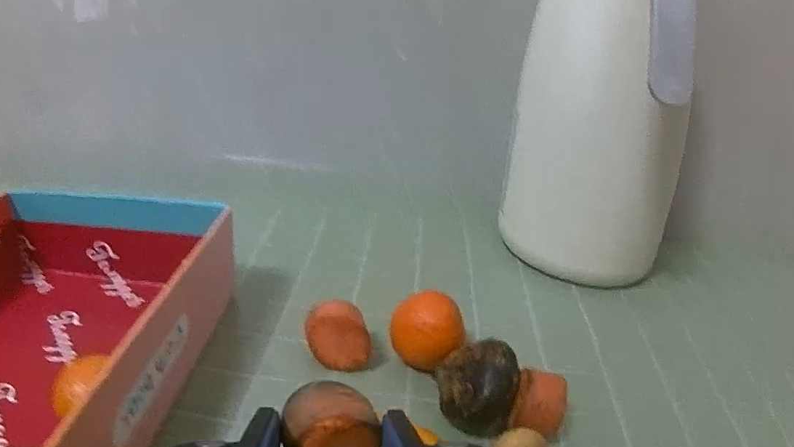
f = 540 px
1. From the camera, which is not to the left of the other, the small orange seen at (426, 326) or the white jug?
the white jug
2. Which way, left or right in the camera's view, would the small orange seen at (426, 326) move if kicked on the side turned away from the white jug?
right
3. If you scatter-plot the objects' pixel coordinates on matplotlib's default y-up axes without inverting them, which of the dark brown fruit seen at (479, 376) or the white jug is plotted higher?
the dark brown fruit
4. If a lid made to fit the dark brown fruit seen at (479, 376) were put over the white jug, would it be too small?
yes
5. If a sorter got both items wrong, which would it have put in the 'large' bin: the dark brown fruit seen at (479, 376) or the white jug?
the dark brown fruit
